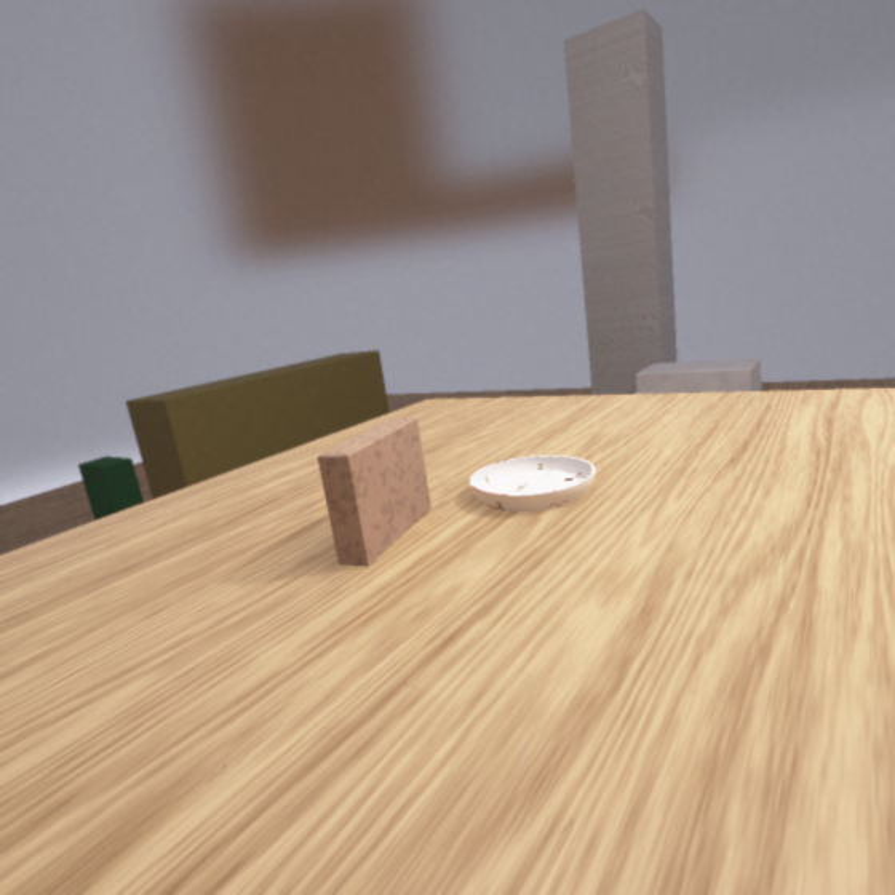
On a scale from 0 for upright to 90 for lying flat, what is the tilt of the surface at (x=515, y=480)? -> 88 deg.
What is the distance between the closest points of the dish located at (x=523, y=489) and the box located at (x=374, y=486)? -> 2.1cm.
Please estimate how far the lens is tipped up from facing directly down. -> 76 deg.
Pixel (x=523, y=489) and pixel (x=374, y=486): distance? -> 8.6cm.
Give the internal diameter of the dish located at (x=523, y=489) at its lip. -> 6.0cm.
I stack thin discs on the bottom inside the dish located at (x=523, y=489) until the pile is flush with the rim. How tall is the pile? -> 0.7cm.
